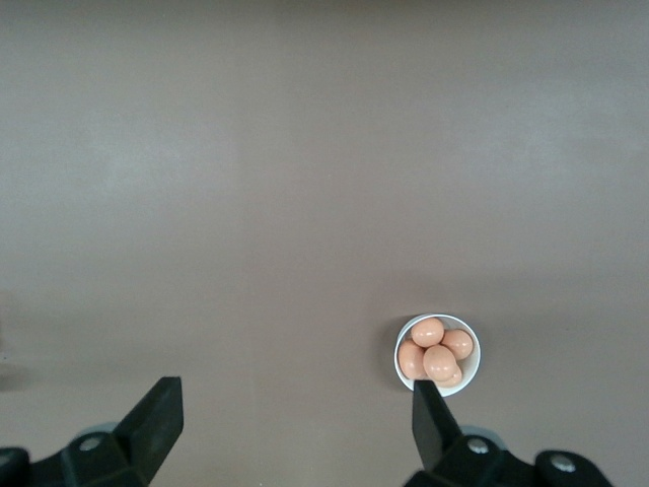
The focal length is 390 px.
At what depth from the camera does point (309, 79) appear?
0.536m

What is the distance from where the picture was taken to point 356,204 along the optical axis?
55.5cm

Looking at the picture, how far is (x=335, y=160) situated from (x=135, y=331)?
38.2 cm

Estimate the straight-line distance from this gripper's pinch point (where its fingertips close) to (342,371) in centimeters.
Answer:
44.0

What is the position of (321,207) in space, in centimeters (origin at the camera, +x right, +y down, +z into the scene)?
(-0.7, -5.3, 55.5)

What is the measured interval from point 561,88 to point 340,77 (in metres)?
0.307

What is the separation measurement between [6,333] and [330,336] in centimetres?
47.7

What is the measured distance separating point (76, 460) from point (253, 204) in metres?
0.471

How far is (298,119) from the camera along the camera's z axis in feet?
1.776

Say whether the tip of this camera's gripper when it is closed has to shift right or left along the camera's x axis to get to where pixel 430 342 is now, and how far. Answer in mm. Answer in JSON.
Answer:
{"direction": "right", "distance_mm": 151}

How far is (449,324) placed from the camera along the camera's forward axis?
560 mm

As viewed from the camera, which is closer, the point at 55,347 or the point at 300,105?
the point at 300,105

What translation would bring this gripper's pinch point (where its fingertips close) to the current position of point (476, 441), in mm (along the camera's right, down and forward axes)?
(51, -7, -59)

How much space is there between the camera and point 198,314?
1.875ft

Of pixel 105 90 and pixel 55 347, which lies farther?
pixel 55 347

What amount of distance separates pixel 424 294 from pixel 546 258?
18.4 centimetres

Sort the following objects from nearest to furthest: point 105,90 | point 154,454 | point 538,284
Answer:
point 154,454 → point 105,90 → point 538,284

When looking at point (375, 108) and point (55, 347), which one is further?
point (55, 347)

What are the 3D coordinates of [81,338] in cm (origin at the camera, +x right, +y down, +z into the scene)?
(-36.2, 13.8, 57.5)

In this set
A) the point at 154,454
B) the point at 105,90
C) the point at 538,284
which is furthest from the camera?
the point at 538,284

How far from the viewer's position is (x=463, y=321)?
1.887 ft

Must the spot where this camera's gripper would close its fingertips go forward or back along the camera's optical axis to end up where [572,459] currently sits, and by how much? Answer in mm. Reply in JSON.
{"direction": "back", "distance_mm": 68}

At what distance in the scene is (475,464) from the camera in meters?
0.097

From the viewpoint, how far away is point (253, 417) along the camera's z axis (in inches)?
23.22

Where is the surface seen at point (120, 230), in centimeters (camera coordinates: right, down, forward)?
(-29.5, -2.0, 55.7)

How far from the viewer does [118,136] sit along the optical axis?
1.778 feet

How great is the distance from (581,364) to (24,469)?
2.224ft
